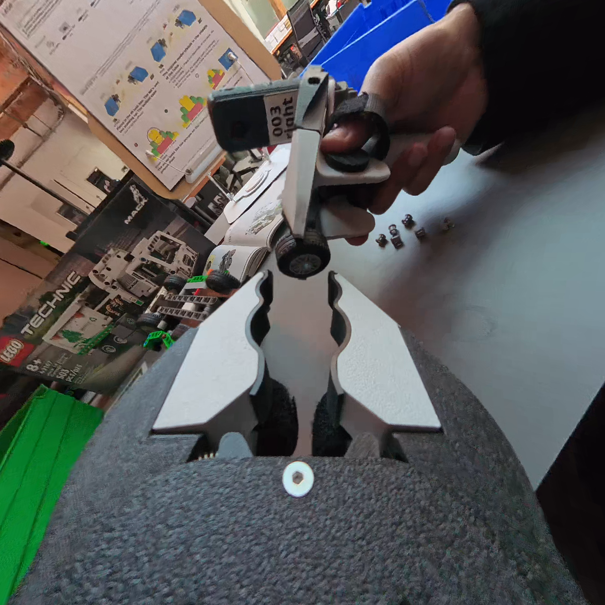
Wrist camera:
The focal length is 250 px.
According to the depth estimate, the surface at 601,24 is 15.5 cm from the camera.
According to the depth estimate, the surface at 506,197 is 19.3 cm from the camera.
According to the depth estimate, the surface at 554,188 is 17.4 cm from the camera.
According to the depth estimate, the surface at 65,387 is 47.5 cm from the camera.
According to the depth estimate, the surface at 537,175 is 18.7 cm from the camera.
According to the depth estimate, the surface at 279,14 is 482.4 cm from the camera.
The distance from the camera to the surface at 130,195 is 42.6 cm.
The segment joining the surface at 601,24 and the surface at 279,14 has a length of 709.5 cm.
